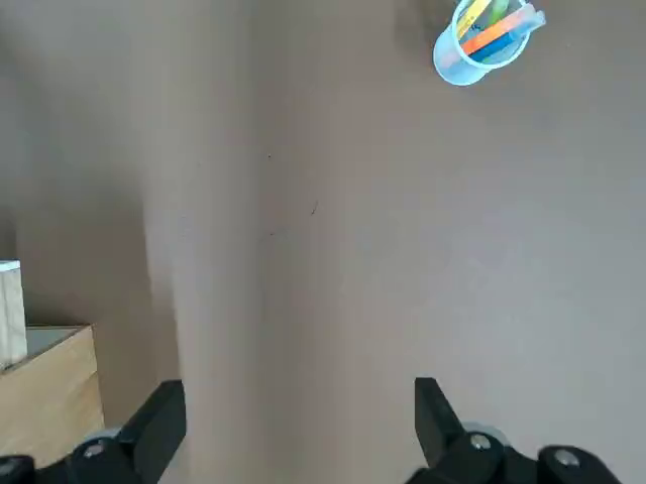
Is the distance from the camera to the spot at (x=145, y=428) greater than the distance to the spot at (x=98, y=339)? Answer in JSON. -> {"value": false}
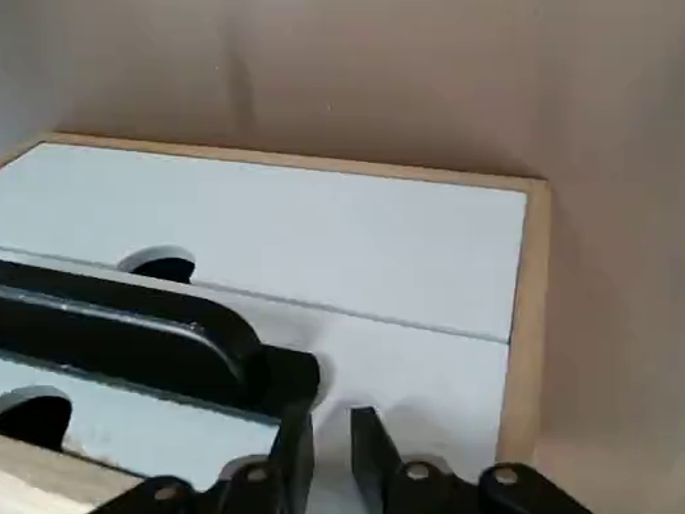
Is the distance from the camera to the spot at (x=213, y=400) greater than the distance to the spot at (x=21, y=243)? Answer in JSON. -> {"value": false}
